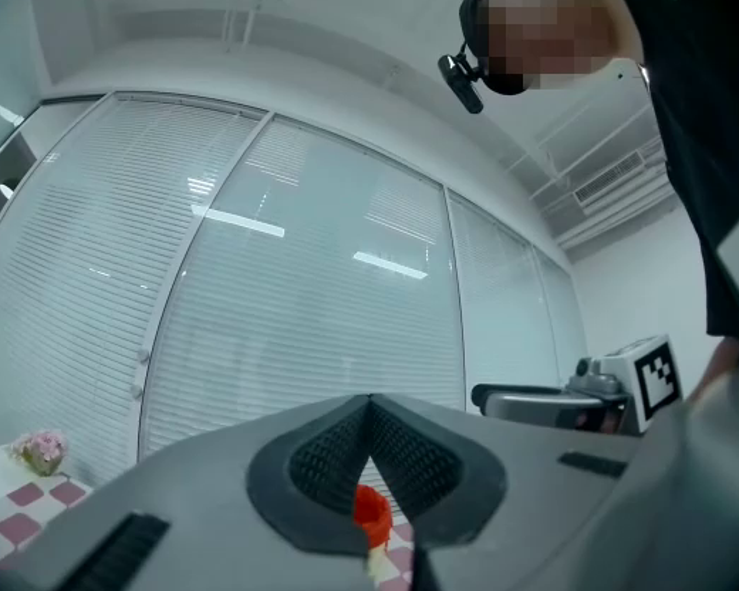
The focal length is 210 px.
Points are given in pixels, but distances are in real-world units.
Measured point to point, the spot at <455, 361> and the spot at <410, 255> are 0.502 meters apart.
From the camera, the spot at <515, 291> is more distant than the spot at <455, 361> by 0.422 meters.
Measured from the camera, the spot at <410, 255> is 0.933 meters away.
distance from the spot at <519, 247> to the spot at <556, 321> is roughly 0.723 meters
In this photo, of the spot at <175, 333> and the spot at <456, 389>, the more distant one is the spot at <456, 389>.
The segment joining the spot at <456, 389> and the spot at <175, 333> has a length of 0.999 meters.
